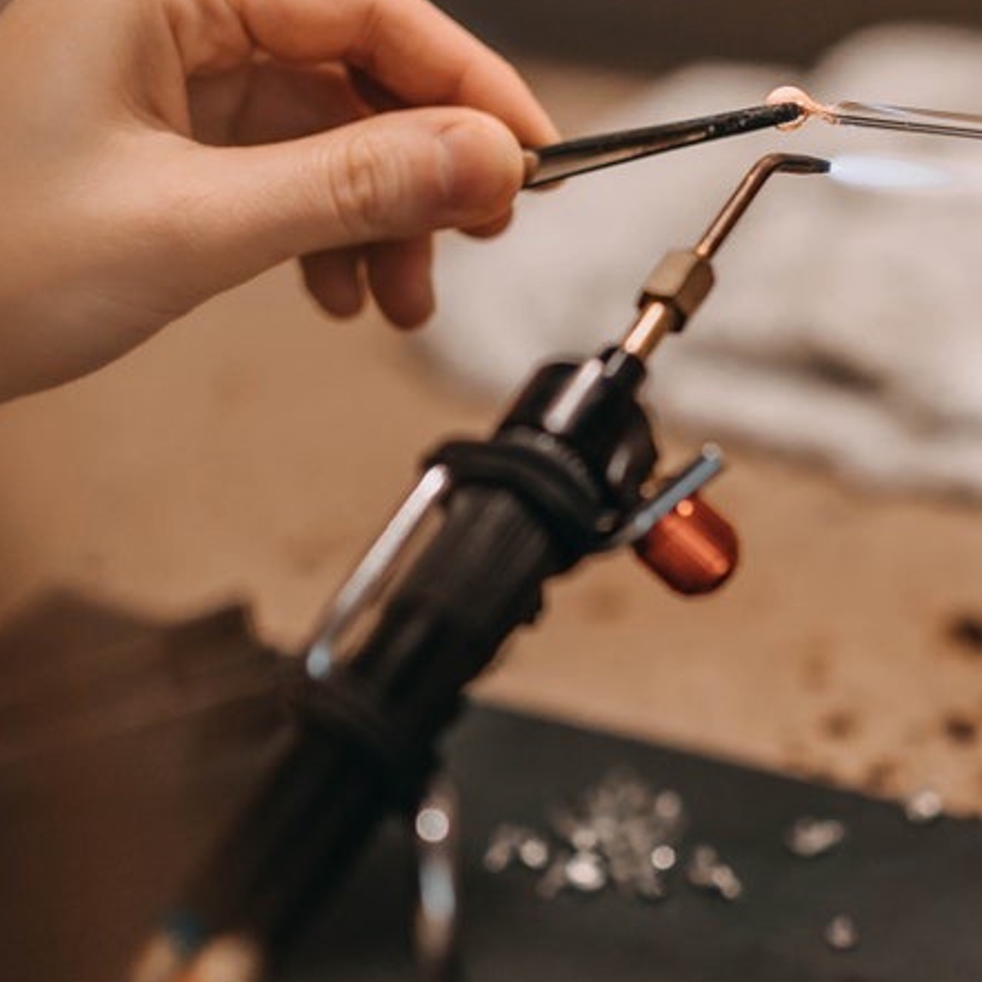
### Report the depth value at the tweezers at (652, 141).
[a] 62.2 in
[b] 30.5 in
[b]

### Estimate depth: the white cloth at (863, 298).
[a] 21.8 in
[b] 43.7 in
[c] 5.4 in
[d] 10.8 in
[b]

